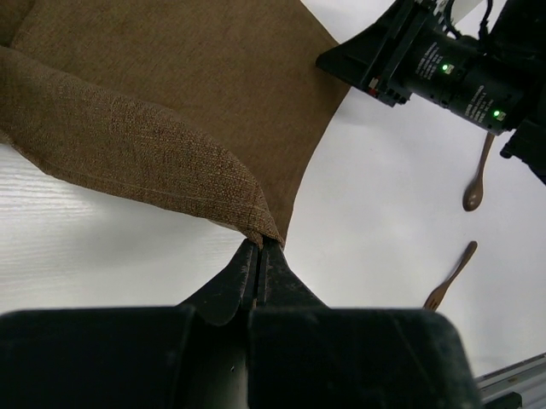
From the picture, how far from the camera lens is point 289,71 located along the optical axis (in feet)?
1.276

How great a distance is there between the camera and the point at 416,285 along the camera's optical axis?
1.591 ft

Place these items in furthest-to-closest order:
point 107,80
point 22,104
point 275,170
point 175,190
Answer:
point 275,170
point 107,80
point 22,104
point 175,190

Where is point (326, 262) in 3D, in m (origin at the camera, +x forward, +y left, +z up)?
(0.412, -0.063, -0.066)

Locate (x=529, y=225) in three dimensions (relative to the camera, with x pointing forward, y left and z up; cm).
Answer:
(62.9, -48.4, -3.1)

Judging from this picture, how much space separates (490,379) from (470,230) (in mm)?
261

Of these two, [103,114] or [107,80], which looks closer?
[103,114]

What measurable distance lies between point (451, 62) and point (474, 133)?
0.321 m

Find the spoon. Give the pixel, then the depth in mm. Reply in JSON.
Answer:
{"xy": [474, 186], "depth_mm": 539}

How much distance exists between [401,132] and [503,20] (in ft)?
0.776

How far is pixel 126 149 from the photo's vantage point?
0.693 feet

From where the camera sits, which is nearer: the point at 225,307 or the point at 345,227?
the point at 225,307

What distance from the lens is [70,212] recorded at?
29.0 cm

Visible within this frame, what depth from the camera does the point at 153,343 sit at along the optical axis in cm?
3.2

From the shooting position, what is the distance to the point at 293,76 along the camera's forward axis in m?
0.391

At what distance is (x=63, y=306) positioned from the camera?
0.940 feet

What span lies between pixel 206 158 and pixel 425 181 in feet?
1.355

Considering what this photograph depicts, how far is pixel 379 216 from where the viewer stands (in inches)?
17.83
